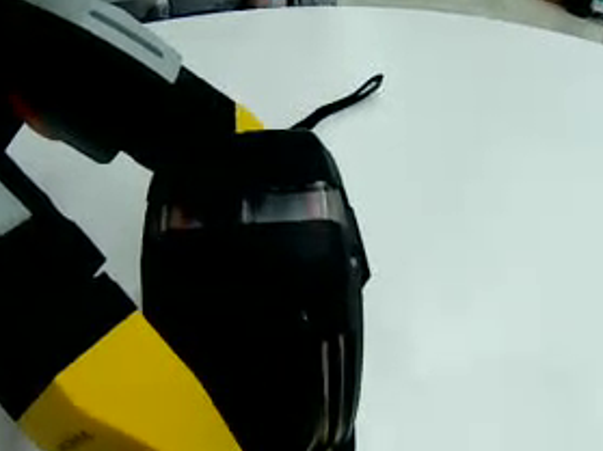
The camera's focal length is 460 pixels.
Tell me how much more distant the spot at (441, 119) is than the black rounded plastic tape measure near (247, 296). ~18.9 cm
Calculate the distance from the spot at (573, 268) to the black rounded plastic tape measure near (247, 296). ~17.0 cm
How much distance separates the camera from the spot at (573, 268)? ~18.4 cm
